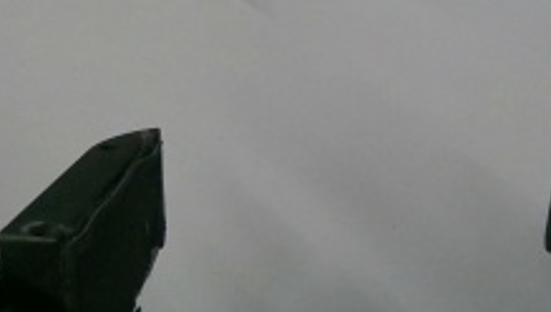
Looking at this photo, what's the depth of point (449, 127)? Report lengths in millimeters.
170 millimeters
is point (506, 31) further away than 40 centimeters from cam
No
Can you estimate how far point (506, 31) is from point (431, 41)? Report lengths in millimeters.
28 millimeters
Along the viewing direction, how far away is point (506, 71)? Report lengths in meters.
0.181 meters
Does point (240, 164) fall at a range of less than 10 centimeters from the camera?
No
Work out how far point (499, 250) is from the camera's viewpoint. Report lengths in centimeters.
14.3 centimeters
